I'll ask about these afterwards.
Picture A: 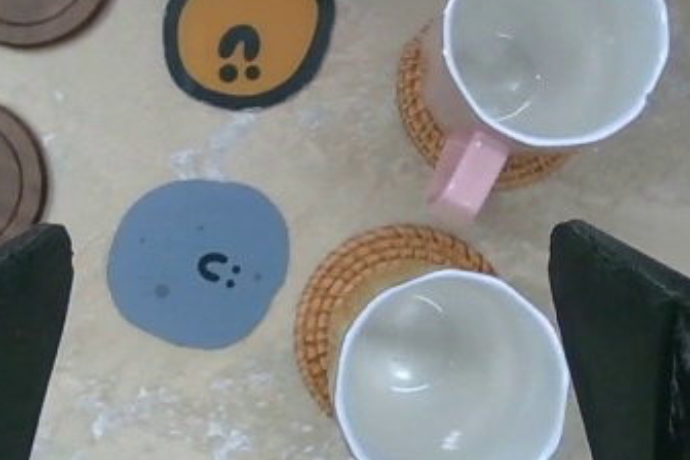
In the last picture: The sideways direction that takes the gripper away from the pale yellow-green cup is left.
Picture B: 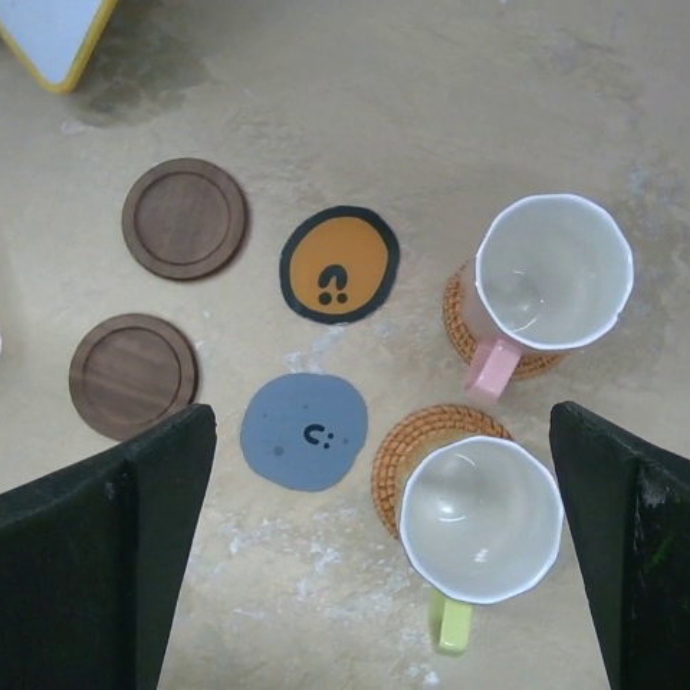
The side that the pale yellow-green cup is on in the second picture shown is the right.
